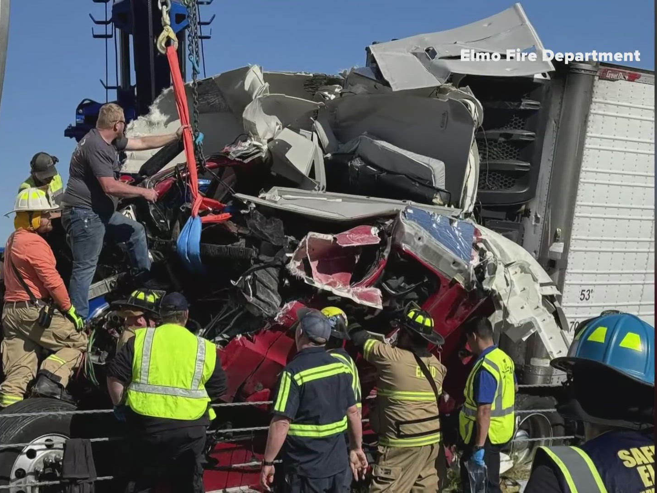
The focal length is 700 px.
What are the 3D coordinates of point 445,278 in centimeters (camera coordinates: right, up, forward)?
(80, -22, 484)

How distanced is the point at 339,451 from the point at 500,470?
7.90 feet

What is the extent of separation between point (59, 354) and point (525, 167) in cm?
430

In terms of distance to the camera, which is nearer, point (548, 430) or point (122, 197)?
point (122, 197)

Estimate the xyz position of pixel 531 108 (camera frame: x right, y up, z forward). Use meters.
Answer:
(1.82, 1.24, 6.43)

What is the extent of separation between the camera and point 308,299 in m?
4.70

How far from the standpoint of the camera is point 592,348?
245cm

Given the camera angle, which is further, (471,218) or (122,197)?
(471,218)

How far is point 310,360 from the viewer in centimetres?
375

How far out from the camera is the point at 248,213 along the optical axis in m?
4.99

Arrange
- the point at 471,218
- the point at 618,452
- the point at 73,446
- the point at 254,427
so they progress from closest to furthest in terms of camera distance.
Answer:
the point at 618,452 → the point at 73,446 → the point at 254,427 → the point at 471,218

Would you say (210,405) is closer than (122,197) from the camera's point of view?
Yes

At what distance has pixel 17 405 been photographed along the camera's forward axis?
4251 mm

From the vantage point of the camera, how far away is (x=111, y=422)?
4.51 meters

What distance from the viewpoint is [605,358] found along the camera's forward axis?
2.34m

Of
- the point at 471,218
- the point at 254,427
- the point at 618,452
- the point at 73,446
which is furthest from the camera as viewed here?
the point at 471,218

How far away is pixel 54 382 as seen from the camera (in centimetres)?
454

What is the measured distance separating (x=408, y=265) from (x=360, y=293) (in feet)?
1.58

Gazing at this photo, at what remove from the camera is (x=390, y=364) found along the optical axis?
4.40m

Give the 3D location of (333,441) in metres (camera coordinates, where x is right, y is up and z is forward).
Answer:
(0.03, -1.06, 3.84)

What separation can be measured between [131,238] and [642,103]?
4860 mm

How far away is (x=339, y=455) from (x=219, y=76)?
14.0 feet

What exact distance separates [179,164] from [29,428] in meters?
2.33
